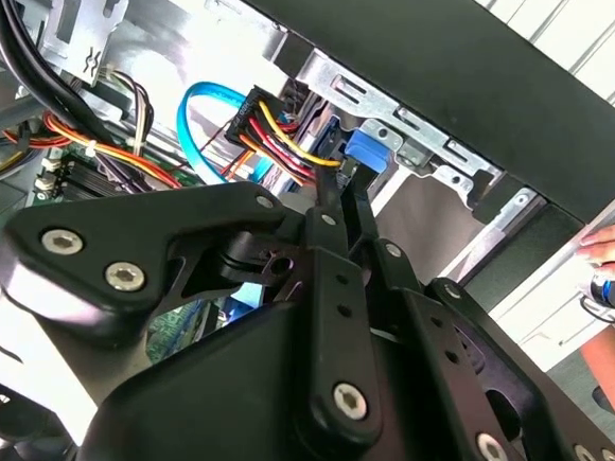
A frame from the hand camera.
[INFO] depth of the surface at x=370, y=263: 128 mm
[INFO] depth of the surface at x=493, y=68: 130 mm
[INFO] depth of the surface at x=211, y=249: 107 mm
